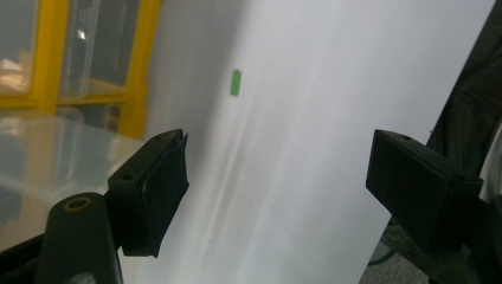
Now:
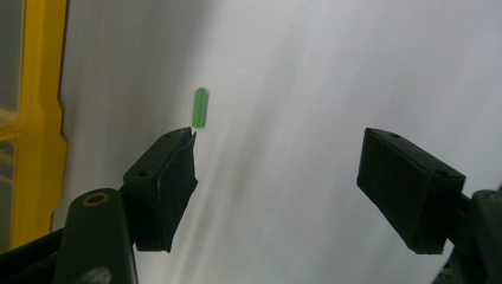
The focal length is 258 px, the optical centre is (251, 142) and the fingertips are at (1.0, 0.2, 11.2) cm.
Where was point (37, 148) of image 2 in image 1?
[131, 112]
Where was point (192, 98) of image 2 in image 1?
[230, 77]
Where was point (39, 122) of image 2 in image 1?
[135, 94]
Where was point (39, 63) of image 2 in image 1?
[140, 56]
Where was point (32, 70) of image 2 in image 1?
[136, 60]
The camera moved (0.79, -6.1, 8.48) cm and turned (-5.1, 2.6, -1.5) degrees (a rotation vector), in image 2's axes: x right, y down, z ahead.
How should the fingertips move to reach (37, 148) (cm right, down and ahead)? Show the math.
Match in image 1: (131, 112)
Lens distortion: small
With the camera's turn undone = (131, 112) rotated by (5.1, -2.6, 1.5) degrees = (116, 84)
Parallax in x = 116 - 37 = 79 px
Pixels from centre = 116 - 251 = -135 px
Depth = (focal length * move right - pixels from centre * move ahead) / parallax = (258 * 0.79 - (-135) * 8.48) / 79 = (203.82 - (-1144.8)) / 79 = 1348.62 / 79 = 17.1 cm
Right of the camera: about -14.4 cm
Down from the camera: about 0.4 cm
Offset = (right, down, depth) - fingertips = (-14.4, 0.4, 17.1) - (1.0, 0.2, 11.2) = (-15.4, 0.2, 5.9) cm
Between the fingers? no
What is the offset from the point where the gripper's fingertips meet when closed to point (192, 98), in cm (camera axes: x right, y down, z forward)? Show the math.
Match in image 1: (230, 77)
Lens distortion: small
With the camera's turn undone = (230, 77) rotated by (5.1, -2.6, 1.5) degrees = (219, 51)
Parallax in y = 51 - 98 = -47 px
Pixels from centre = 51 - 142 = -91 px
Depth = (focal length * move down - pixels from centre * move ahead) / parallax = (258 * (-6.1) - (-91) * 8.48) / (-47) = (-1573.8 - (-771.68)) / (-47) = -802.12 / (-47) = 17.1 cm
Right of the camera = (x - centre x) * depth / focal length = (192 - 251) * 17.1 / 258 = -3.9 cm
Down from the camera = (y - centre y) * depth / focal length = (98 - 142) * 17.1 / 258 = -2.9 cm
Offset = (right, down, depth) - fingertips = (-3.9, -2.9, 17.1) - (1.0, 0.2, 11.2) = (-4.9, -3.1, 5.9) cm
Between the fingers? no
